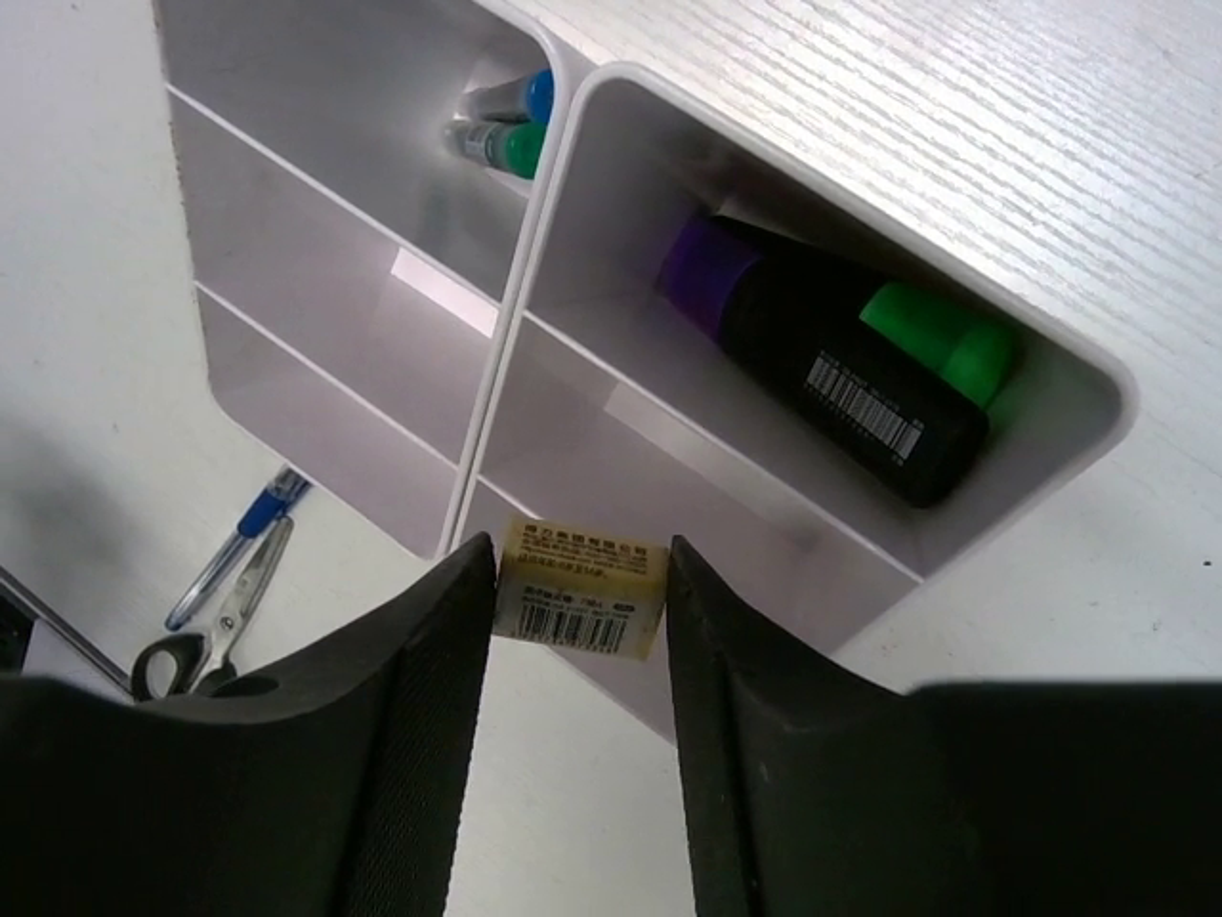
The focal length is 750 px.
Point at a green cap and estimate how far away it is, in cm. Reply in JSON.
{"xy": [957, 342], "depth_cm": 15.8}
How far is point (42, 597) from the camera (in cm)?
41.0
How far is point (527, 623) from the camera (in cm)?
14.6
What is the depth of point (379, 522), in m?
0.234
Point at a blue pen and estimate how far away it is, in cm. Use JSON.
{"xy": [287, 488], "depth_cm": 32.1}
